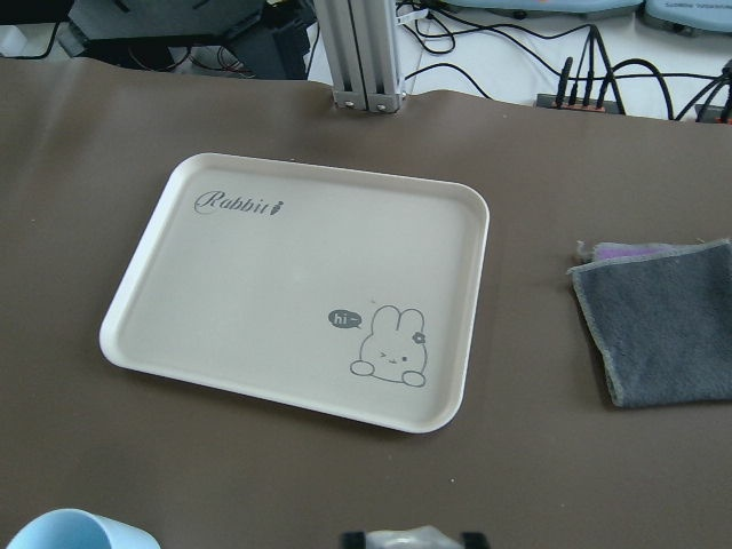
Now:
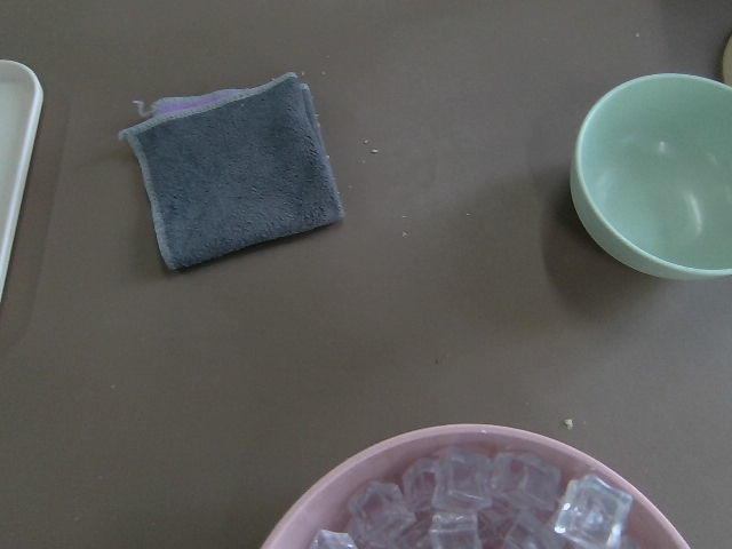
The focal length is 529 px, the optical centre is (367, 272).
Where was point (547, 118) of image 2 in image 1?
out of view
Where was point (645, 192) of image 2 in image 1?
out of view
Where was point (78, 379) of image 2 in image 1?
[526, 491]
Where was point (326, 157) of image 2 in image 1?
out of view
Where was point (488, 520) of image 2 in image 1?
out of view
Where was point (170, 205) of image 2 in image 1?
[616, 345]
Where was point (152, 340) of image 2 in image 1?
[595, 470]
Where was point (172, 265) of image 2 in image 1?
[620, 403]
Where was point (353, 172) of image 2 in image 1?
out of view
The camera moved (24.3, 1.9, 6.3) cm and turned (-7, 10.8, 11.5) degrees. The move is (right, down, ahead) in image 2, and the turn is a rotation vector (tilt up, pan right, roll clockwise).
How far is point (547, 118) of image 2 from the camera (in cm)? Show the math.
Same point in image 1: out of view, so can't triangulate
Estimated depth: about 38.9 cm
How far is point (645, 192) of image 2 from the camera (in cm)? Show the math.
Same point in image 1: out of view, so can't triangulate
Estimated depth: about 35.7 cm
